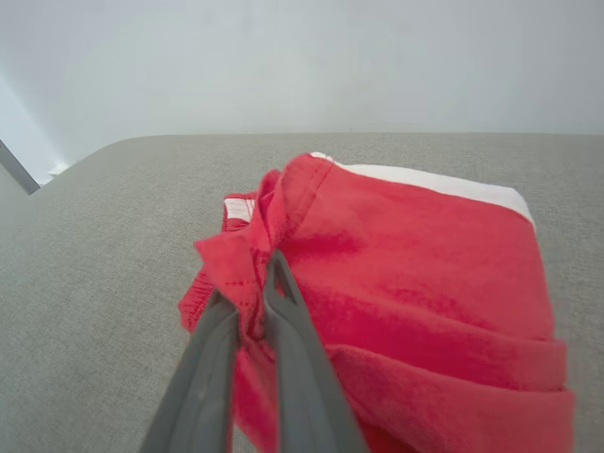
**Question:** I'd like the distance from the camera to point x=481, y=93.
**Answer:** Maybe 45.1 centimetres.

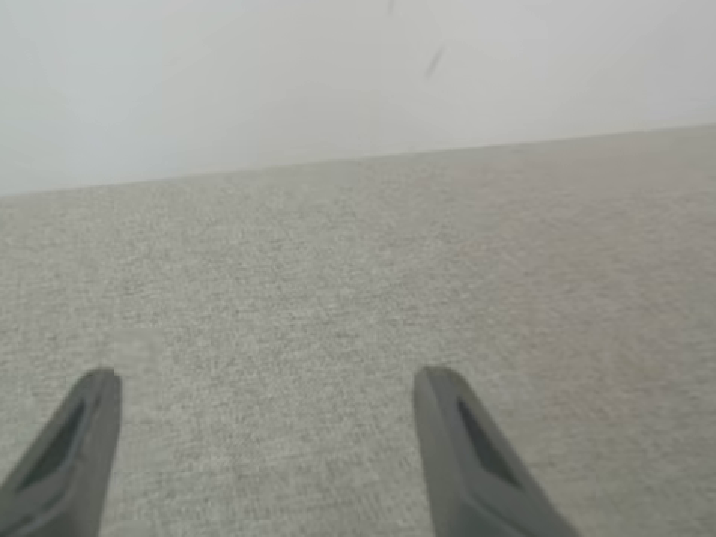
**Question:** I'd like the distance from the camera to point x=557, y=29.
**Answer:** Maybe 53.0 centimetres.

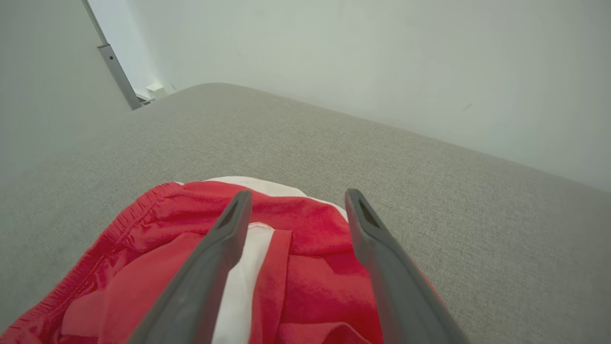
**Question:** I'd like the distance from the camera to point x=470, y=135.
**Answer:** Maybe 44.1 centimetres.

